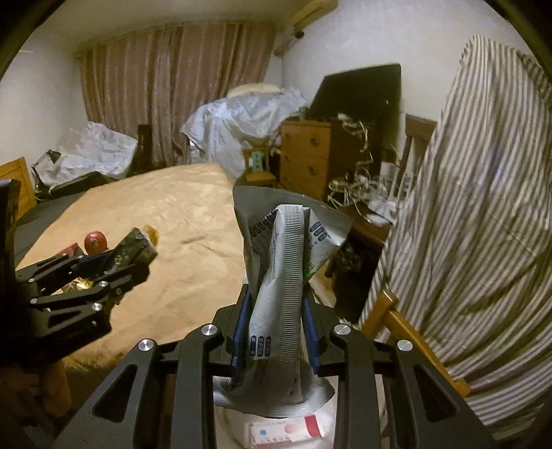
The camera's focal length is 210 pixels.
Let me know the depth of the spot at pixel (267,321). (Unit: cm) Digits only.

9.1

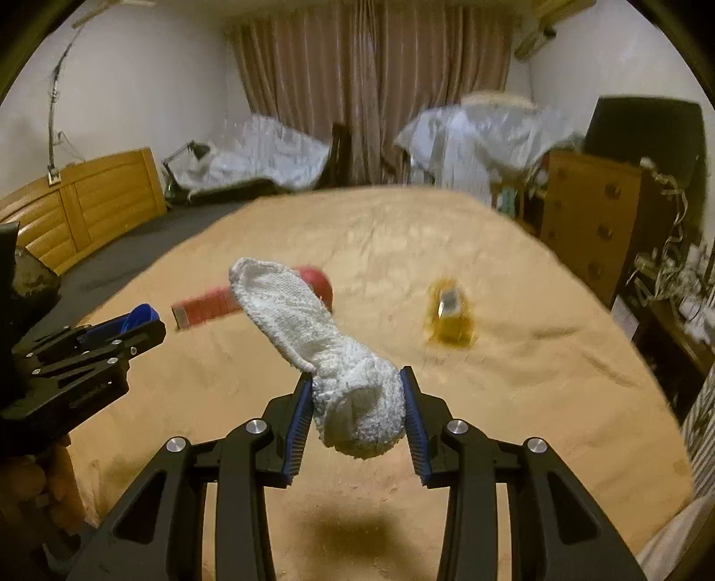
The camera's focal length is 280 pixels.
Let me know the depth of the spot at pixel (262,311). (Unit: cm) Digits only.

10.5

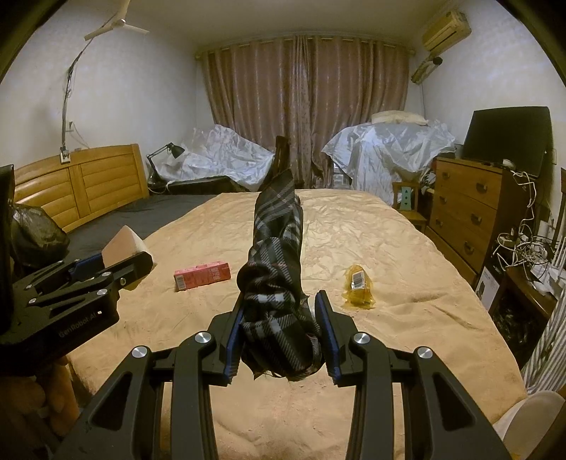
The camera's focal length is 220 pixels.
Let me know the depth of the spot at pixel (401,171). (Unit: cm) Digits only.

172.1

